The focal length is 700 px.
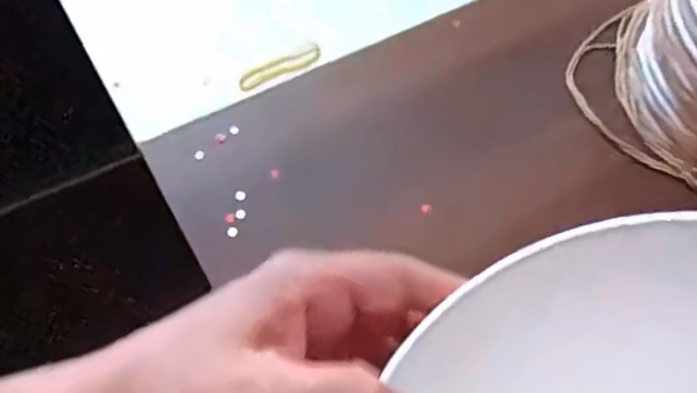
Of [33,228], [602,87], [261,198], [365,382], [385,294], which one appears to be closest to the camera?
[365,382]

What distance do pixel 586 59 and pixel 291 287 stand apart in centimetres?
29.7

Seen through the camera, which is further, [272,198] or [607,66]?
[607,66]

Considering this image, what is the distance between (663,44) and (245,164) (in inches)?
9.50

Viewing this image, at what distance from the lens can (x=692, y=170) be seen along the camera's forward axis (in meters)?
0.40

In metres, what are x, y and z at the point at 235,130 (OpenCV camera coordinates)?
(-0.064, -0.038, 0.401)

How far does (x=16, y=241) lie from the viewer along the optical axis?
34.0 cm

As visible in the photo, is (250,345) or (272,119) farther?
(272,119)

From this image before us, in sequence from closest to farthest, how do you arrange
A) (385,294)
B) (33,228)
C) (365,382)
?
(365,382)
(385,294)
(33,228)

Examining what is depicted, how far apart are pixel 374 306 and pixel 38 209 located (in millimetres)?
198

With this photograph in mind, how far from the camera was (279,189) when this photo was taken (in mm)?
383

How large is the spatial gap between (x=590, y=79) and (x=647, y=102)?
0.04 meters

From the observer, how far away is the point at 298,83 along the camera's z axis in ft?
1.37

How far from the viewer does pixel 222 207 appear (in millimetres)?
375

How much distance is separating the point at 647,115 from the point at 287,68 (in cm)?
21.4

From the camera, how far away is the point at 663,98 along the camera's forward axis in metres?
0.40

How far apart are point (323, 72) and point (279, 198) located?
8.9 cm

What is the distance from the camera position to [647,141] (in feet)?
1.35

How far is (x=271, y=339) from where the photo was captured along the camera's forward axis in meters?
0.21

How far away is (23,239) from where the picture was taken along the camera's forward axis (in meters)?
0.34

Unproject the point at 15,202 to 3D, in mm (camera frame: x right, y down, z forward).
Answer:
(-158, 3, 334)

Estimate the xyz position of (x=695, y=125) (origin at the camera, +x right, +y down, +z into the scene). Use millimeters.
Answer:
(189, -39, 384)
